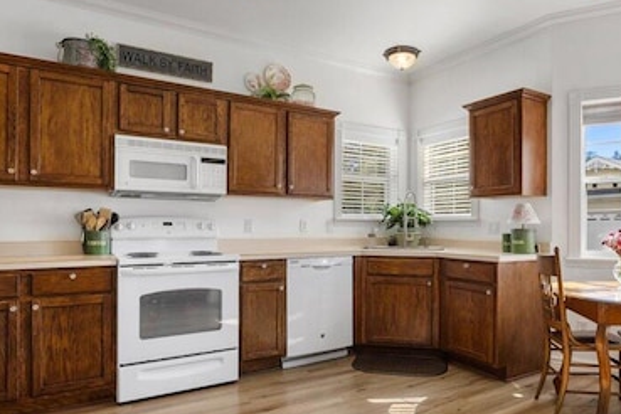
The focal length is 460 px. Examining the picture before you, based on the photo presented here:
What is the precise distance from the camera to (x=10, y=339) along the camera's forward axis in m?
2.98

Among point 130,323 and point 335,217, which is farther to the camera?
point 335,217

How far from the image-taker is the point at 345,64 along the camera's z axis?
16.2ft

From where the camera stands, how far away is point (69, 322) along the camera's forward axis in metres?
3.15

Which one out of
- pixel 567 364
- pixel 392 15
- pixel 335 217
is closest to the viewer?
pixel 567 364

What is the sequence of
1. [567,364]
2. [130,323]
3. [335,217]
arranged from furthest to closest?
1. [335,217]
2. [130,323]
3. [567,364]

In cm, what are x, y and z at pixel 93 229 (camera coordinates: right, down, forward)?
(-154, 18, 356)

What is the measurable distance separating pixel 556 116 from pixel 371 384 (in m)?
2.65

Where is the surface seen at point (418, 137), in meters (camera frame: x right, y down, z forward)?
(1.24, -0.78, 5.18)

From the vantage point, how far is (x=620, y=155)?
139 inches

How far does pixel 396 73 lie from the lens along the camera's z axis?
17.1 ft

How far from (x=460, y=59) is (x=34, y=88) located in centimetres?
363

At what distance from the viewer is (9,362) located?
297 cm

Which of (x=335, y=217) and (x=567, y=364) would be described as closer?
(x=567, y=364)

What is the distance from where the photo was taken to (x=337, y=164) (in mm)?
4884

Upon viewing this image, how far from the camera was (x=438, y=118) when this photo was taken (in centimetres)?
493

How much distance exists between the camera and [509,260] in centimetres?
340

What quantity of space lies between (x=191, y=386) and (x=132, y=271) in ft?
3.01

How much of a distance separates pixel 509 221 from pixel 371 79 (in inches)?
85.6

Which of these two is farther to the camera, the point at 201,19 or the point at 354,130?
the point at 354,130

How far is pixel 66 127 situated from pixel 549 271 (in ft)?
11.0

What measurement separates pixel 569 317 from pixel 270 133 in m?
3.05

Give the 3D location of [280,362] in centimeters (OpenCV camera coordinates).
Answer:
(-24, 131, 387)
